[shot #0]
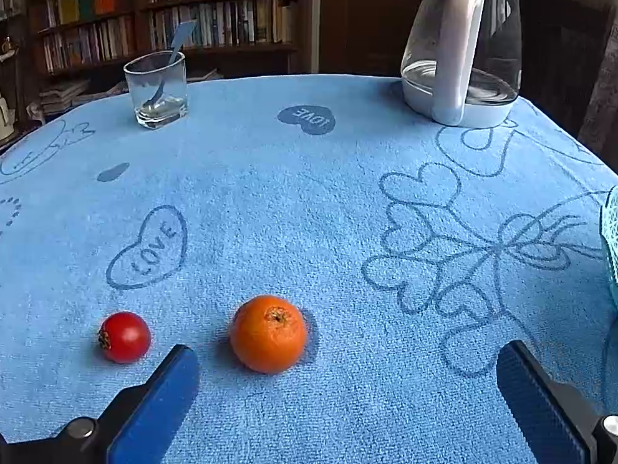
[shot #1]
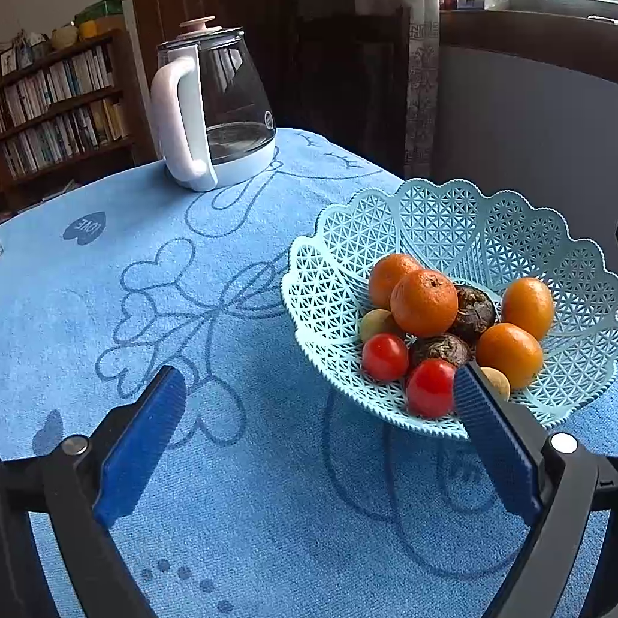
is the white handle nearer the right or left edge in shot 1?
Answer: Left.
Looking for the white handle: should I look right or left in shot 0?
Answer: Right.
